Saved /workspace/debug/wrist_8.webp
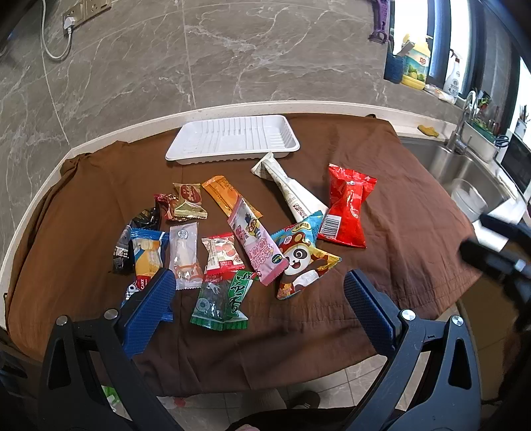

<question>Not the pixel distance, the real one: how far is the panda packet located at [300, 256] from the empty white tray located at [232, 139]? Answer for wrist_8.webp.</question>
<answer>14.5 inches</answer>
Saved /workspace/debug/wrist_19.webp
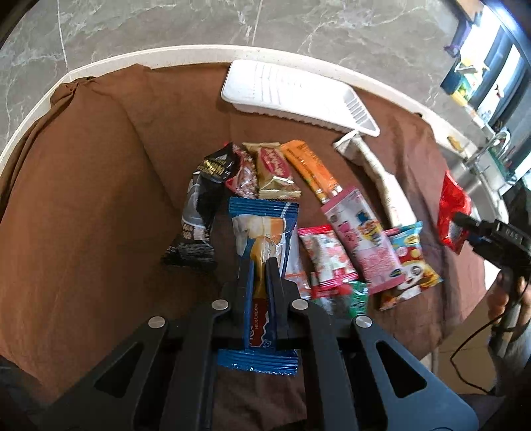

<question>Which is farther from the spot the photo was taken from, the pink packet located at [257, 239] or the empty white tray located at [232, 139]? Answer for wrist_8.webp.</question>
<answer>the empty white tray</answer>
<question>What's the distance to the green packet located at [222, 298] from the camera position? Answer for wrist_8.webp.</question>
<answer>8.3 inches</answer>
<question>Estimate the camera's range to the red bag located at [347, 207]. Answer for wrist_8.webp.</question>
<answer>10.0 inches</answer>
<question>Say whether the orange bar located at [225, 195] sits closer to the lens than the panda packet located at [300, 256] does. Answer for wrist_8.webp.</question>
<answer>no</answer>
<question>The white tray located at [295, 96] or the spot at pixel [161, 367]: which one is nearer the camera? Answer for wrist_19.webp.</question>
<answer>the spot at pixel [161, 367]</answer>
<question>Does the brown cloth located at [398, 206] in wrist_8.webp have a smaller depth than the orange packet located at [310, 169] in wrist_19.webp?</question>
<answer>no</answer>
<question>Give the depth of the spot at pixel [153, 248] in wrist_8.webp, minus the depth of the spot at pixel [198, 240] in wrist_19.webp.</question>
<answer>3.4 inches</answer>
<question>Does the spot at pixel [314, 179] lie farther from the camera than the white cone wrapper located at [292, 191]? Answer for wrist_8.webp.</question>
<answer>yes</answer>
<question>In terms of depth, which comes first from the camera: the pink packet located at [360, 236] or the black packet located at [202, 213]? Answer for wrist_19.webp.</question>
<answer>the black packet</answer>
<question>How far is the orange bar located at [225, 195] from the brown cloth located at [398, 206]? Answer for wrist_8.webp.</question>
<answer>12.2 inches</answer>
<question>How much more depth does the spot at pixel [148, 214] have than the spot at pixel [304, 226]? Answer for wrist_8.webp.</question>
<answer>1.7 inches</answer>
